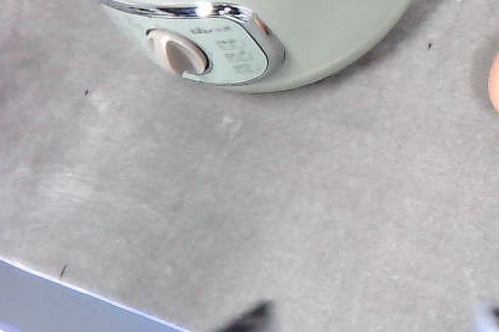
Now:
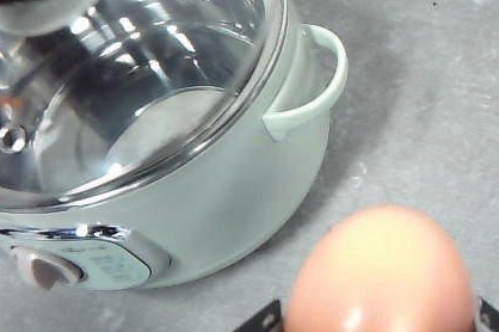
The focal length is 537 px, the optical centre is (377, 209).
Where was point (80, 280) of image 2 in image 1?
[206, 70]
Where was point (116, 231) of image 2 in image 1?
[238, 11]
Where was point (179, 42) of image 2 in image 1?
out of view
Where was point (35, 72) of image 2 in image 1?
out of view
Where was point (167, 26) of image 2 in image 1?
out of view
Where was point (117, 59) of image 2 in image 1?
out of view
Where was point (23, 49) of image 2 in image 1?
out of view
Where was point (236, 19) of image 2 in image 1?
out of view
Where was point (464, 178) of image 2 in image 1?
out of view
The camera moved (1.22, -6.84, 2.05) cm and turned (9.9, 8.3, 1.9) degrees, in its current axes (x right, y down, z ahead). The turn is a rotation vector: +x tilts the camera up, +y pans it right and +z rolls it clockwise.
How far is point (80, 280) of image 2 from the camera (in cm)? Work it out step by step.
Match in image 1: (206, 70)
Lens distortion: small
With the camera's turn undone = (206, 70) rotated by (-9.9, -8.3, -1.9) degrees = (119, 168)
Parallax in y = 168 - 280 = -112 px
Pixels from centre = 168 - 209 = -41 px
Depth = (focal length · move down - pixels from centre · move ahead) / parallax = (537 · (-6.84) - (-41) · 2.05) / (-112) = (-3673.08 - (-84.05)) / (-112) = -3589.03 / (-112) = 32.0 cm
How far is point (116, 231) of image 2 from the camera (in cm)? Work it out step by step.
Match in image 1: (238, 11)
Lens distortion: small
With the camera's turn undone = (238, 11) rotated by (-9.9, -8.3, -1.9) degrees = (155, 110)
Parallax in y = 110 - 231 = -121 px
Pixels from centre = 110 - 209 = -99 px
Depth = (focal length · move down - pixels from centre · move ahead) / parallax = (537 · (-6.84) - (-99) · 2.05) / (-121) = (-3673.08 - (-202.95)) / (-121) = -3470.13 / (-121) = 28.7 cm
